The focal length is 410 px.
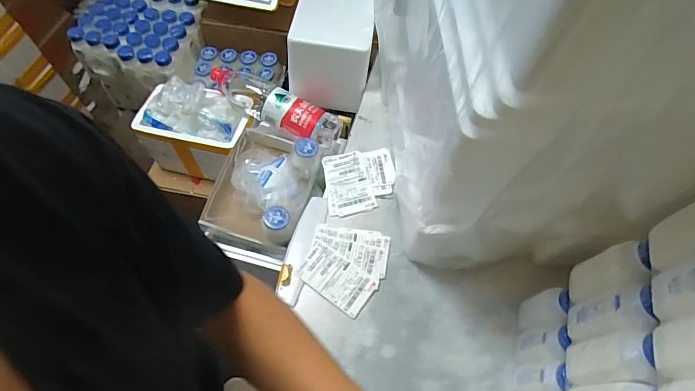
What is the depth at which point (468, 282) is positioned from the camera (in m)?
0.696

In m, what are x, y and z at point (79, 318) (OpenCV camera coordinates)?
(-0.134, 0.062, 0.203)

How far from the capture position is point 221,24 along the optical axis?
3.542ft

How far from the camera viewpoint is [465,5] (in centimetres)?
37.5

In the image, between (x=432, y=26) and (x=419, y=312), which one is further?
(x=419, y=312)

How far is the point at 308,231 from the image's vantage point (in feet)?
2.536

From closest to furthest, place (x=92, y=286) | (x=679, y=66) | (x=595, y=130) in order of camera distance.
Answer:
1. (x=92, y=286)
2. (x=679, y=66)
3. (x=595, y=130)

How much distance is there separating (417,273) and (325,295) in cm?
16.2

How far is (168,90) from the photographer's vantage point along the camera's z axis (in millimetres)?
932

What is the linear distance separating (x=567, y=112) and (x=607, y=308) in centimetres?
26.1

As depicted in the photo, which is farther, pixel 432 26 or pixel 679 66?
pixel 432 26

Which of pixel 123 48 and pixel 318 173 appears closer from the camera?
pixel 318 173

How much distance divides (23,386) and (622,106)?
15.15 inches

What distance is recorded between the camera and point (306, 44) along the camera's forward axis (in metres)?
0.836

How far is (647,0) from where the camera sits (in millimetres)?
217

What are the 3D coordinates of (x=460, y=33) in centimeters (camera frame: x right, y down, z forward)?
(10.5, -15.0, 37.4)

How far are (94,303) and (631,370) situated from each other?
46.2cm

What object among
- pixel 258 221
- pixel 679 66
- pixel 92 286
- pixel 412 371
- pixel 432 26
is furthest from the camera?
pixel 258 221

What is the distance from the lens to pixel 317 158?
859 mm

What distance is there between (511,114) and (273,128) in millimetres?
643

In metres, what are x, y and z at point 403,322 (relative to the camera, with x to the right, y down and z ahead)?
(0.093, 0.209, 0.667)

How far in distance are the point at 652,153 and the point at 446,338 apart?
0.418 metres

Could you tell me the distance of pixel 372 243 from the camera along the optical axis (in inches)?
28.47
